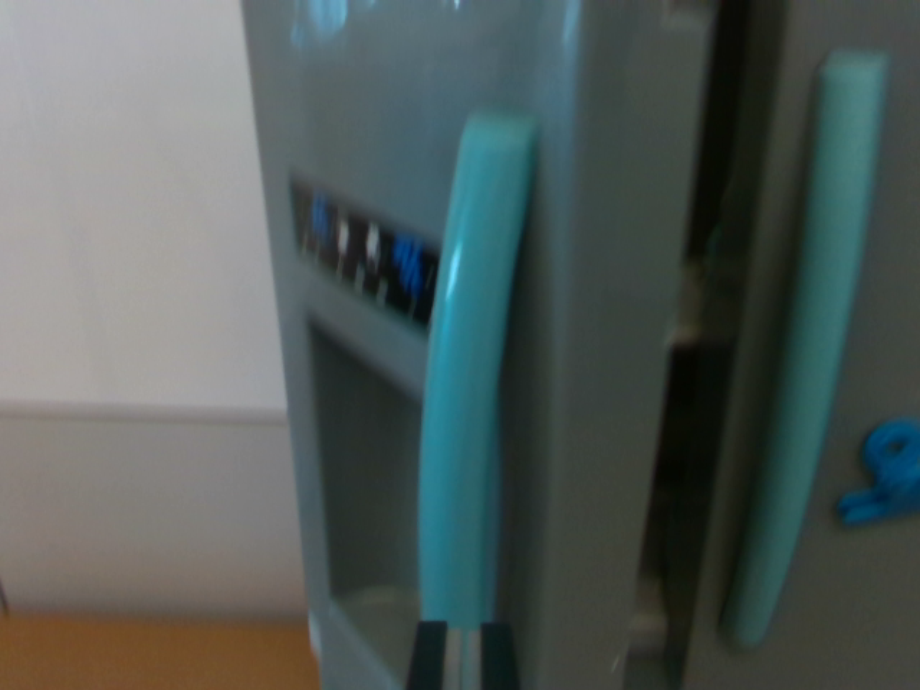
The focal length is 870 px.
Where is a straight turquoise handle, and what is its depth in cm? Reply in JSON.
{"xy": [851, 86], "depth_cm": 30.6}
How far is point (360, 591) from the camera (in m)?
0.421
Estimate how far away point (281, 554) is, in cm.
72.2
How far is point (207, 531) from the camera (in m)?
0.712
